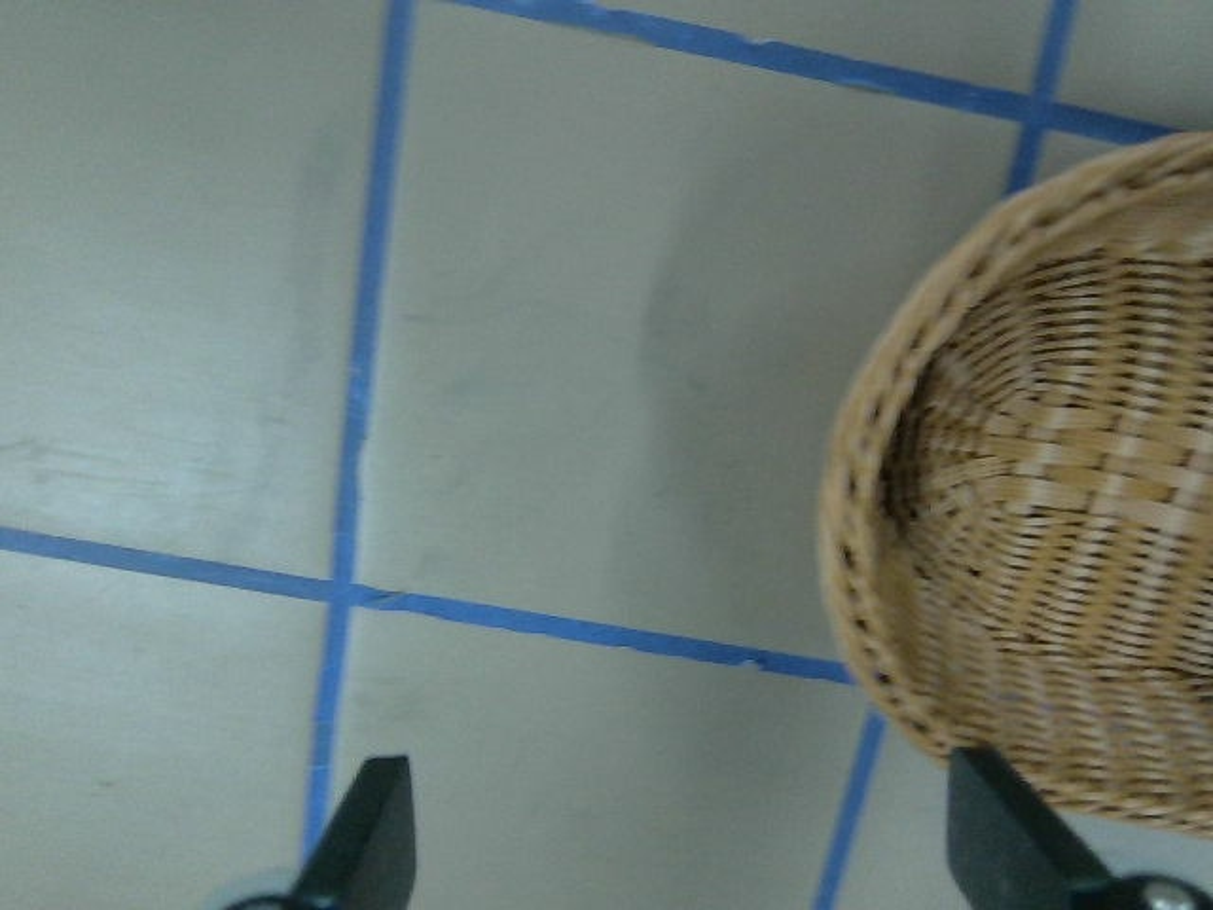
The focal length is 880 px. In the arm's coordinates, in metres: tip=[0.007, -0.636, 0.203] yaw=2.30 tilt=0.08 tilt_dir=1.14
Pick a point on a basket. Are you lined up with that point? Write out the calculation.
Basket: at (1016, 493)
Going straight down, the gripper lands at: (625, 508)
Error right in the picture: about 0.156 m
Error up in the picture: about 0.005 m
Picture right, in the arm's axes = (cos(yaw), sin(yaw)) = (cos(2.30), sin(2.30)) = (-0.666, 0.746)
Picture up, in the arm's axes = (-sin(yaw), cos(yaw)) = (-0.746, -0.666)
Move = error right * picture right + error up * picture up = 0.156 * (-0.666, 0.746) + 0.005 * (-0.746, -0.666) = (-0.108, 0.113) m
New position = tip + move = (0.007, -0.636) + (-0.108, 0.113) = (-0.101, -0.523) m
Distance to move = sqrt((-0.108)^2 + 0.113^2) = 0.156 m
Lined up (within 0.02 m)? 0.156 >= 0.02, so no
